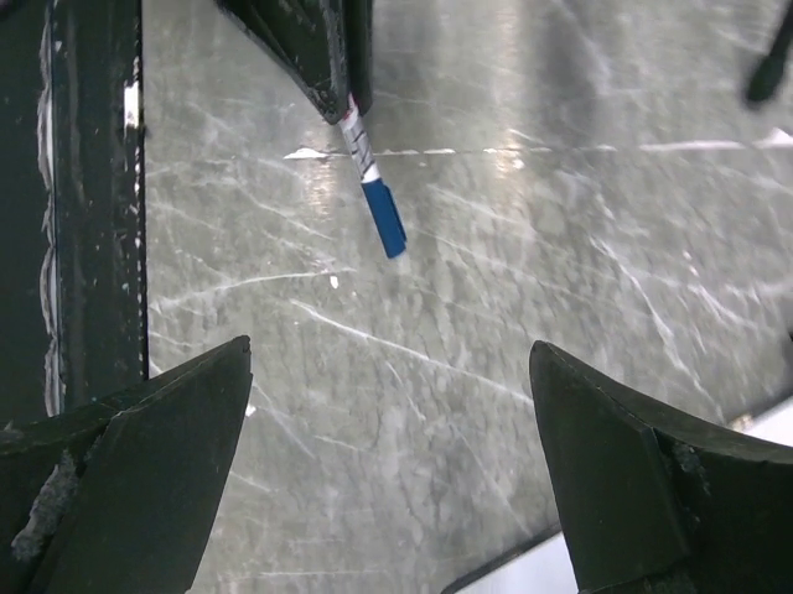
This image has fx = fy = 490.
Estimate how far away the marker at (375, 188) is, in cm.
23.5
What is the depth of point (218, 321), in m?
0.33
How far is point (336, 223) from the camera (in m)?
0.32
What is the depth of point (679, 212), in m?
0.30
